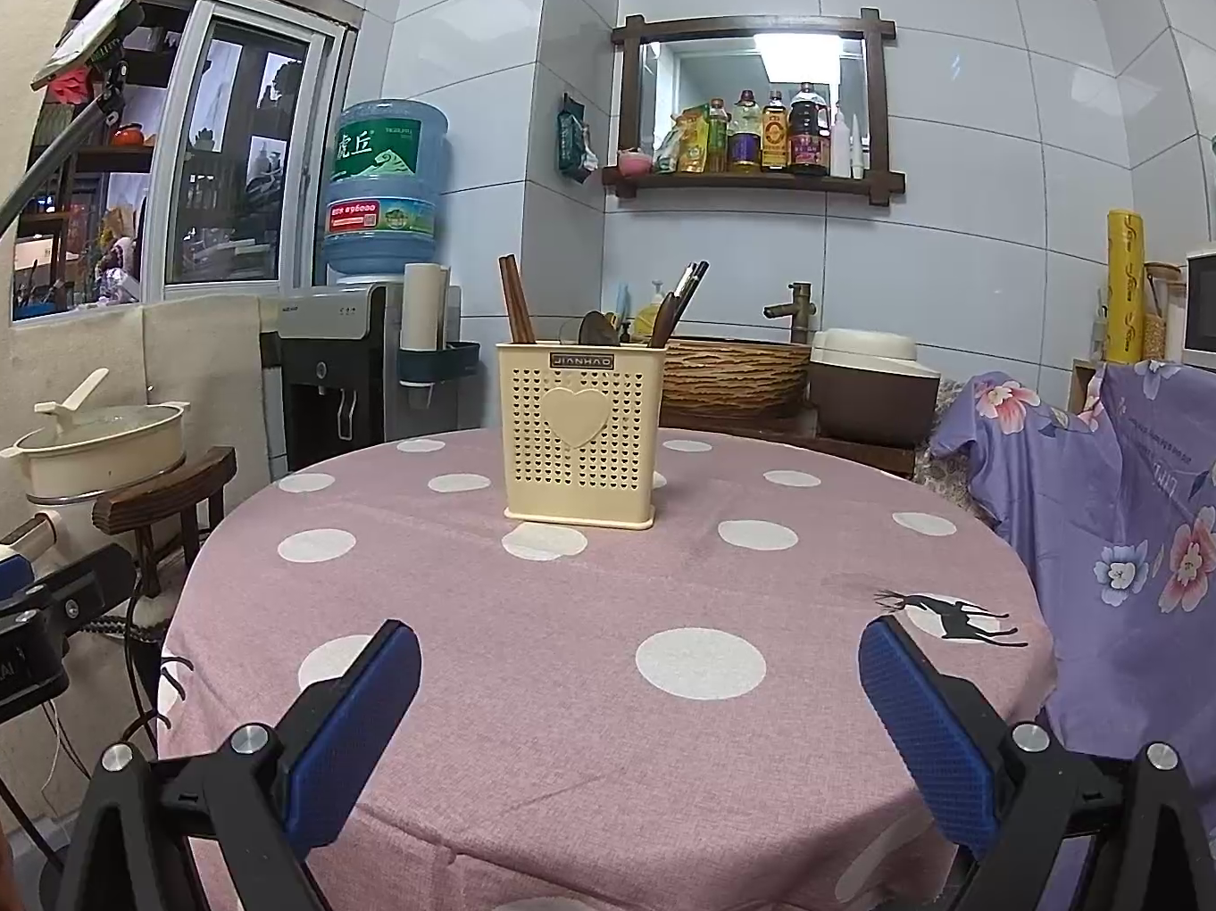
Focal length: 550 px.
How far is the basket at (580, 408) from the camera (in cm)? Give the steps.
Physical size ~ 13.0 cm
Edge pixels: (502, 428), (656, 439)
Size in pixels = sqrt((656 - 502)**2 + (439 - 428)**2) = 154 px
Depth = focal length * physical size / size in pixels = 550 * 13.0 / 154 = 46.4 cm
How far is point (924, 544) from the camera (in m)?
0.45
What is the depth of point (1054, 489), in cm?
70.0
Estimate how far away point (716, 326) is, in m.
1.36
